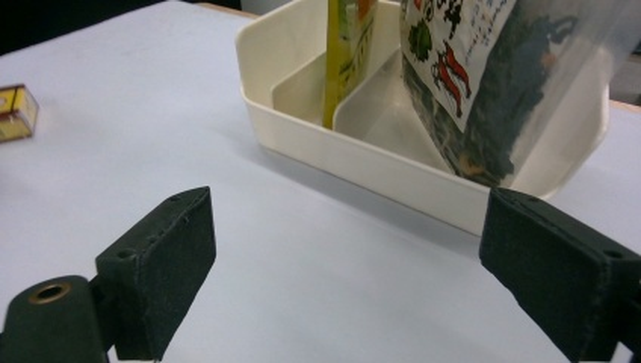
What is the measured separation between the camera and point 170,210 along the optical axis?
0.260ft

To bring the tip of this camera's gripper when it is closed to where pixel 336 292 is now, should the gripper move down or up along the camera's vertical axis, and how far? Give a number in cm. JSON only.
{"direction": "down", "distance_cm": 5.9}

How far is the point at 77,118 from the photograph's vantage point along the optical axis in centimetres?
31.4

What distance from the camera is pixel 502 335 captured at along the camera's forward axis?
0.578 ft

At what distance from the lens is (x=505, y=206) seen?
3.37 inches

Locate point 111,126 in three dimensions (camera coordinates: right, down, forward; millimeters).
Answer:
(-195, -51, 305)

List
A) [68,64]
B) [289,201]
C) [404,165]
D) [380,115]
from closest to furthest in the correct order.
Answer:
[404,165]
[289,201]
[380,115]
[68,64]

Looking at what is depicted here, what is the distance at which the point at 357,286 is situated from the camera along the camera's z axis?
0.20 meters

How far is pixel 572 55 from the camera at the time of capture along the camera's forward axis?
0.13 metres

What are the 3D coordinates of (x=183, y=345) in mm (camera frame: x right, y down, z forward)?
(-71, 86, 171)

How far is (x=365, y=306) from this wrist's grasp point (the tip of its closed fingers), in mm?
100

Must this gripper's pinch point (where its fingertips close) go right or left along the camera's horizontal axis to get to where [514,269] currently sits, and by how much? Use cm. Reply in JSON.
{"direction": "right", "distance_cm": 4.1}

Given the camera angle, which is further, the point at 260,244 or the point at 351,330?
the point at 260,244

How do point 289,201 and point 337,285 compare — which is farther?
point 289,201

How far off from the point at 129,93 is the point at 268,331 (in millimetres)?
303

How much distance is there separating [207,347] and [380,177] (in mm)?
144

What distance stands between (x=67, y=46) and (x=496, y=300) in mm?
555

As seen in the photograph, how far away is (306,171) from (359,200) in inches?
1.97

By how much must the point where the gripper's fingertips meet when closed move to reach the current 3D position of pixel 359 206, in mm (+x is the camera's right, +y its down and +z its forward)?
(20, 12, 127)

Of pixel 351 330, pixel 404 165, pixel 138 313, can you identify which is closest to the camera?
pixel 138 313

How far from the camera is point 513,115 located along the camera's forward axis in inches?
6.12

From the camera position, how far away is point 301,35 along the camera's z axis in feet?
0.98

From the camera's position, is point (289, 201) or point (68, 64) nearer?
point (289, 201)

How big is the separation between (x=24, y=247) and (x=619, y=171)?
446 millimetres

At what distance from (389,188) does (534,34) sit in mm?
121

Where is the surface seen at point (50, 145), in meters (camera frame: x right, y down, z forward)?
(-0.234, -0.031, 0.284)

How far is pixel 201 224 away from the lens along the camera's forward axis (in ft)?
0.28
